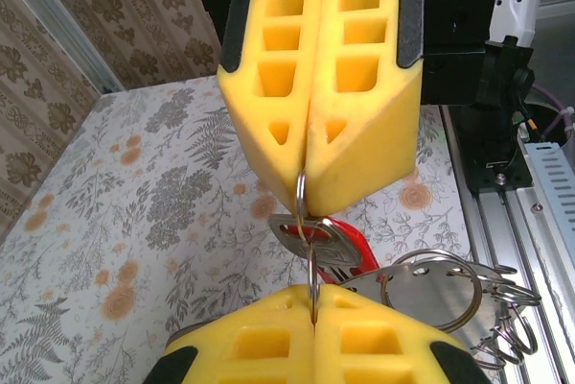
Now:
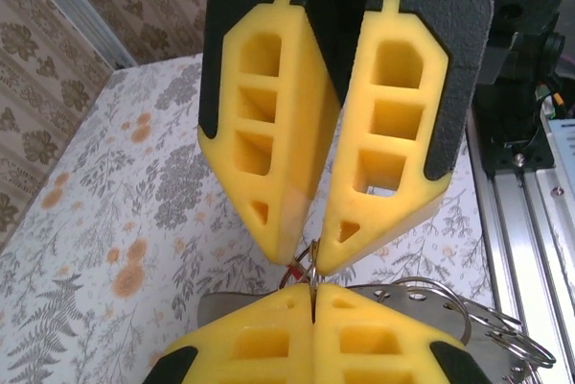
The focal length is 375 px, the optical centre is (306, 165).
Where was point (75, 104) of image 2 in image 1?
[61, 126]
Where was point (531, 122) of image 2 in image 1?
[509, 145]
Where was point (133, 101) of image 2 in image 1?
[122, 124]
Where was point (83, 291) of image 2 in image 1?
[70, 315]
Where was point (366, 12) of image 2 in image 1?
moved
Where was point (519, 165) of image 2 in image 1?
[501, 184]
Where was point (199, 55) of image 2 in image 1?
[190, 79]
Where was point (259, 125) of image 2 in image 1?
moved
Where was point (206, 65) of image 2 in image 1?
moved
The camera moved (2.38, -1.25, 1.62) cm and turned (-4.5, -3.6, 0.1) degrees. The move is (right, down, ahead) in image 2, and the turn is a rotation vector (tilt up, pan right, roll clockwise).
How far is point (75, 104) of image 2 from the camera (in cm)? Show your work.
Same point in image 1: (61, 126)
Lens distortion: small
With the camera's turn undone = (61, 126) rotated by (4.5, 3.6, -0.1) degrees = (91, 98)
Shift in x = 91 − 75 = 16 px
Pixels from centre = 91 − 306 = -215 px
Depth = (focal length × move right − pixels from centre × move ahead) ÷ shift = (375 × 2.38 − (-215) × 1.62) ÷ 16 = (892.5 − (-348.3)) ÷ 16 = 1240.8 ÷ 16 = 77.5 cm
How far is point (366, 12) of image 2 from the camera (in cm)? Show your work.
Same point in image 1: it moved, so can't triangulate
Estimated depth ≈ 8.2 cm
